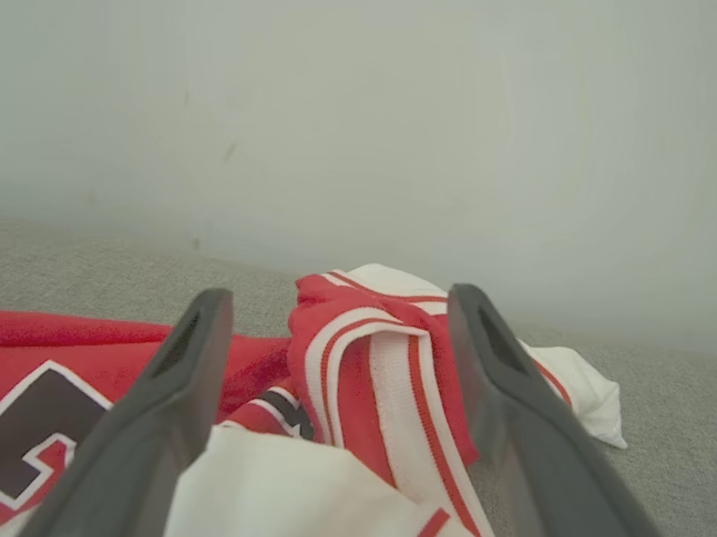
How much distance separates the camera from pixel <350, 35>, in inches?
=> About 14.3 in.
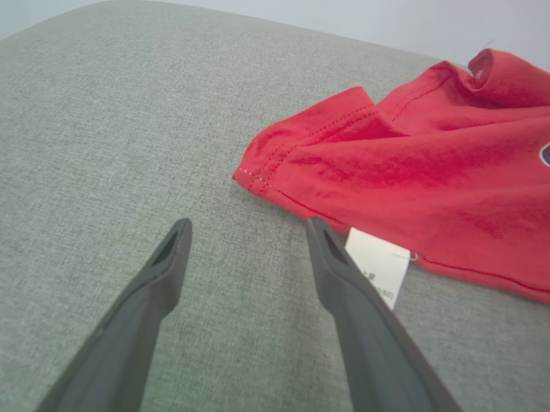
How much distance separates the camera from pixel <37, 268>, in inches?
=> About 4.3 in.
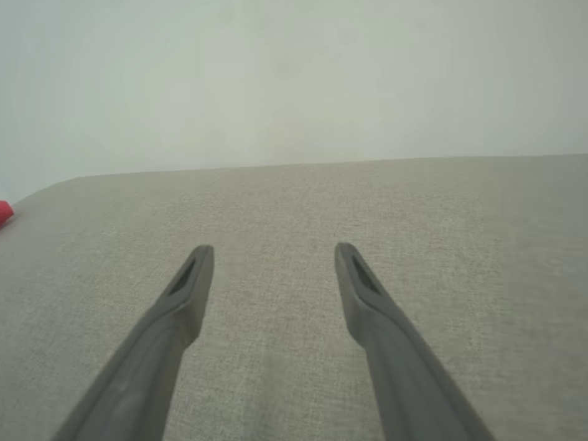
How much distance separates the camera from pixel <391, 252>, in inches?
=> About 8.9 in.
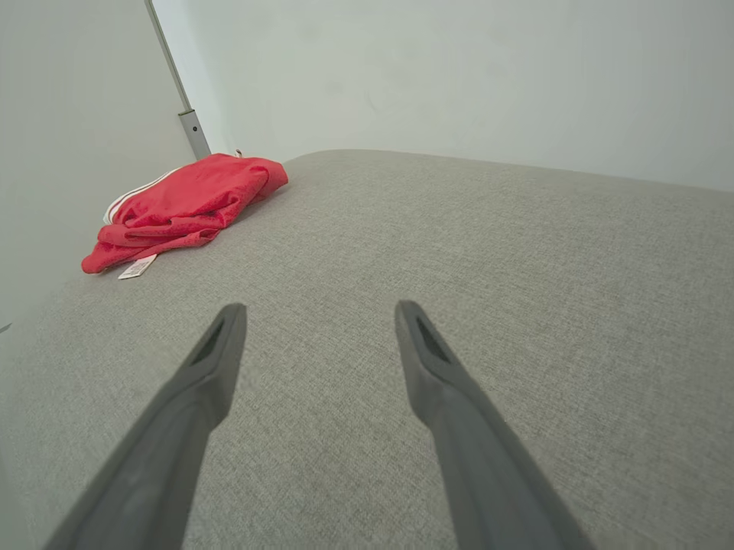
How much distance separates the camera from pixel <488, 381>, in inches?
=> About 6.6 in.
